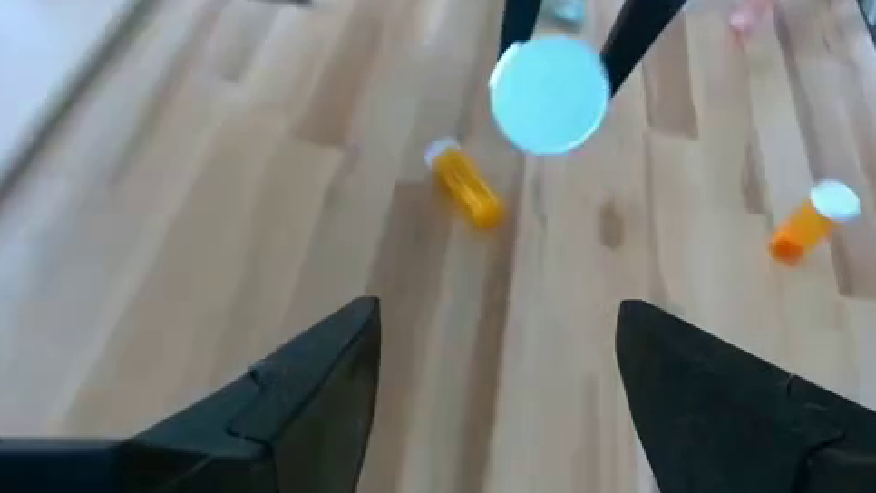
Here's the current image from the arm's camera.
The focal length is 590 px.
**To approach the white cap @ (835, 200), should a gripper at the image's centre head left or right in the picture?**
right

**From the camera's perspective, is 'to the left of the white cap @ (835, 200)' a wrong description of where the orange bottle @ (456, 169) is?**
no

